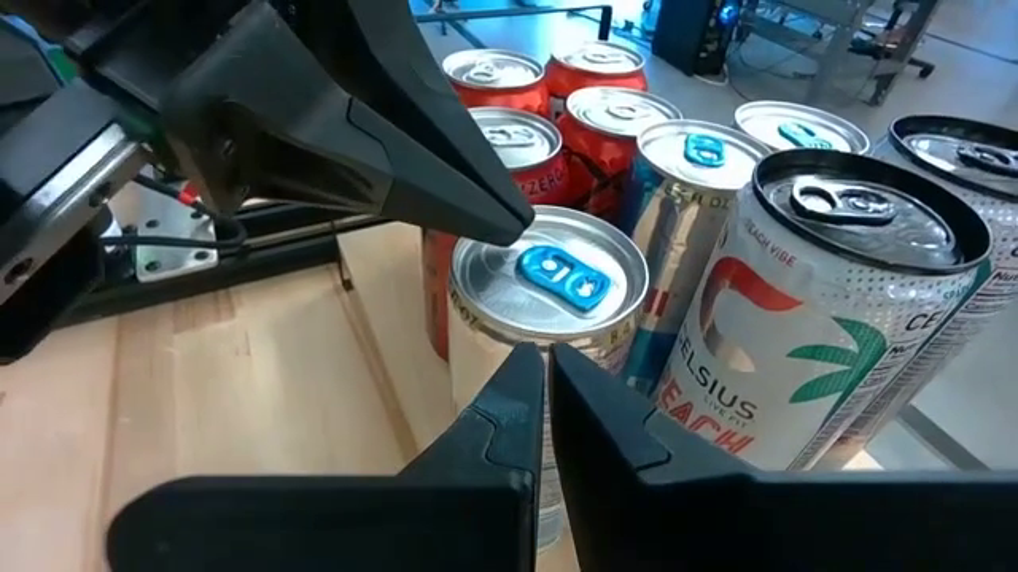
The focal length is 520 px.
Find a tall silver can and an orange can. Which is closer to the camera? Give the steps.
Tall silver can: at (546, 291), depth ≈ 13.1 cm
Orange can: at (497, 77), depth ≈ 26.4 cm
Comparison: 13.1 < 26.4
Answer: tall silver can
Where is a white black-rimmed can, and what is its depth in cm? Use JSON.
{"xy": [853, 247], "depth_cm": 11.7}
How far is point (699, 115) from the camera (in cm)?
265.1
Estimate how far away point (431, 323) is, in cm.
26.6
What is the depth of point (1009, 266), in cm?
14.2
